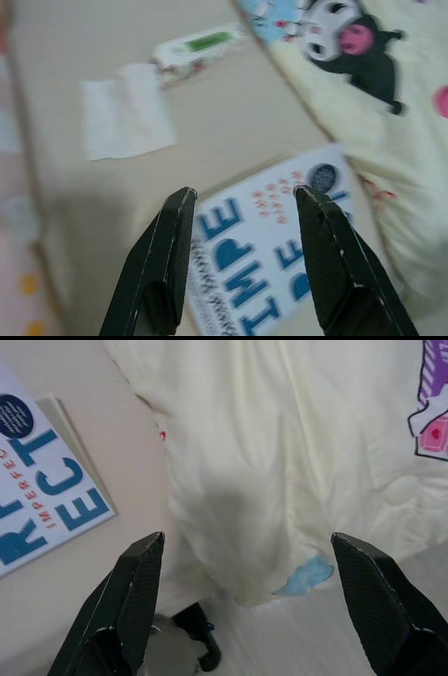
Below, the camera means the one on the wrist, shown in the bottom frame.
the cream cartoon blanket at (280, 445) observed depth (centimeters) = 28.6
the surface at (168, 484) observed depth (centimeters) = 31.5
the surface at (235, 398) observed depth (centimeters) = 28.5
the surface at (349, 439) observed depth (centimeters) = 29.5
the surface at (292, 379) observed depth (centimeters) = 29.7
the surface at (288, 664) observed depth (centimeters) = 69.6
